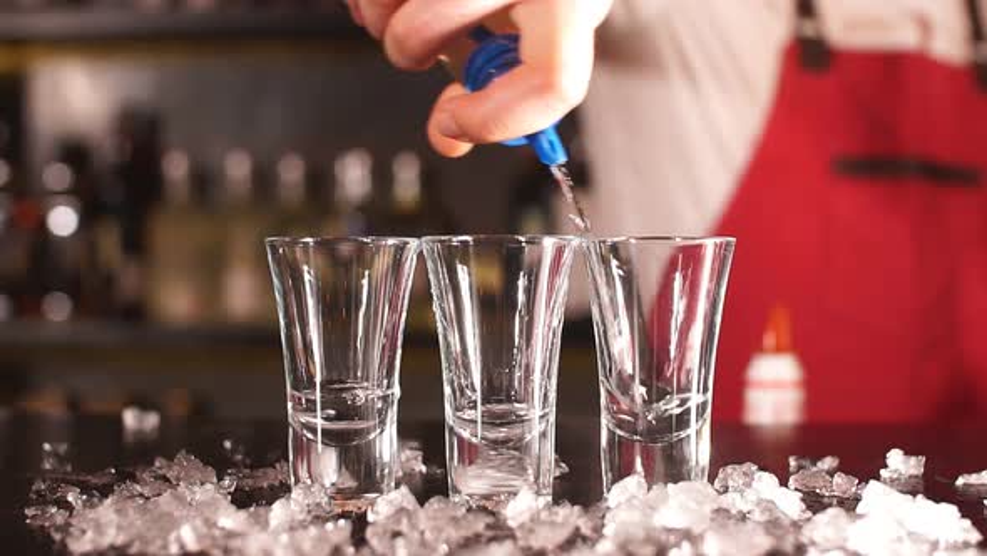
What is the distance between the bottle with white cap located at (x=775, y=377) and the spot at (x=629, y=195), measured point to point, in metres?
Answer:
0.40 metres.
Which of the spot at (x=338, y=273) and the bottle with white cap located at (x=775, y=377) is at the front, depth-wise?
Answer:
The spot at (x=338, y=273).
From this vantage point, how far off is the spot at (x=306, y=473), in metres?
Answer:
0.98 metres.
